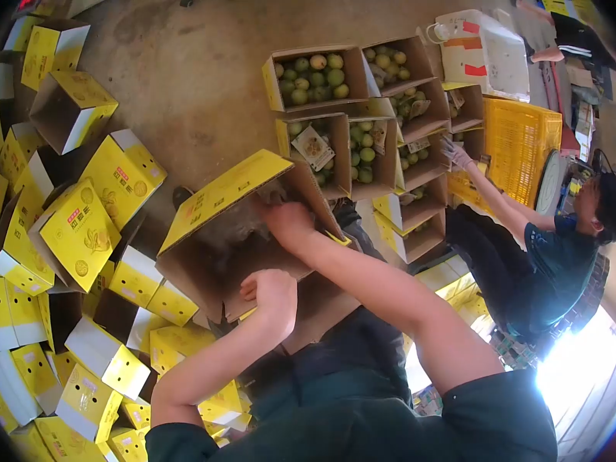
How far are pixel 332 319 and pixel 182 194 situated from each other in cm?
74.2

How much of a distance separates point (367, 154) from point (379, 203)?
298 millimetres

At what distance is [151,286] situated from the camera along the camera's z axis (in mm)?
737

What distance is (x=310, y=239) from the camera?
41.1 centimetres

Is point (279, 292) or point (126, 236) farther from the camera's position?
point (126, 236)

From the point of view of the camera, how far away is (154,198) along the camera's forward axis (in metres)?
0.808

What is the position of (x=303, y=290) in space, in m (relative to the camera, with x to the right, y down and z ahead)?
(-0.013, 0.174, 0.674)

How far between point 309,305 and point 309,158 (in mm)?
473

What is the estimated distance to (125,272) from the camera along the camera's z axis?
0.671 m

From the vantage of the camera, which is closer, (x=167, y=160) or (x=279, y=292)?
(x=279, y=292)

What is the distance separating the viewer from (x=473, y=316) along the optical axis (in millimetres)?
1324

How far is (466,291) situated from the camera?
136.5 centimetres

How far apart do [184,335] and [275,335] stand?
27.26 inches

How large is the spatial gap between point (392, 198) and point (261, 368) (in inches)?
29.61

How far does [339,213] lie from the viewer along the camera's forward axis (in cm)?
97.7

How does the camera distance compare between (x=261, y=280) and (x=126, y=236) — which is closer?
(x=261, y=280)

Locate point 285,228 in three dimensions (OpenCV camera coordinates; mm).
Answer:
(-40, -5, 427)

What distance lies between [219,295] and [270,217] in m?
0.199

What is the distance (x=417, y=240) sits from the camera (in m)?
1.106

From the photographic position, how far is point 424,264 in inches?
51.43

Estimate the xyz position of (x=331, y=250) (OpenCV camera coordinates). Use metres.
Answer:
(0.040, 0.032, 0.390)
